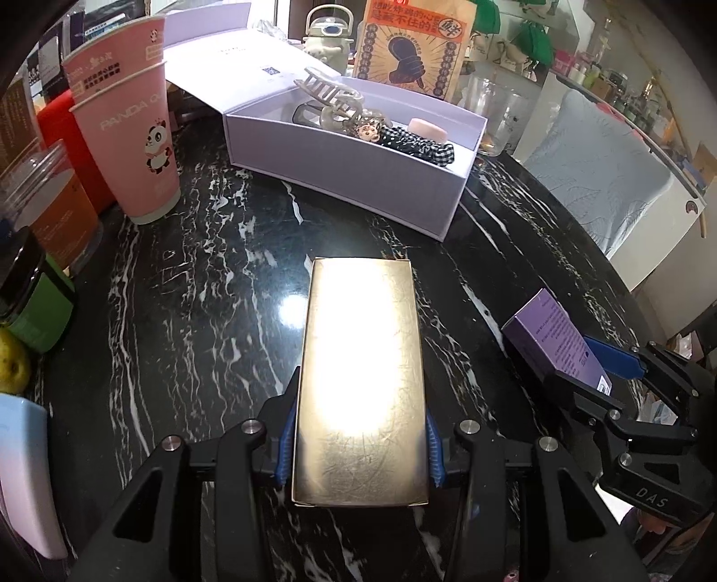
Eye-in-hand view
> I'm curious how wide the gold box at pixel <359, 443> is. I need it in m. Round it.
0.04m.
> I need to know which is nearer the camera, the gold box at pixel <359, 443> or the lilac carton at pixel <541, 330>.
The gold box.
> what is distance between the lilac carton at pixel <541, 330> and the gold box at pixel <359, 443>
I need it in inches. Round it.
5in.
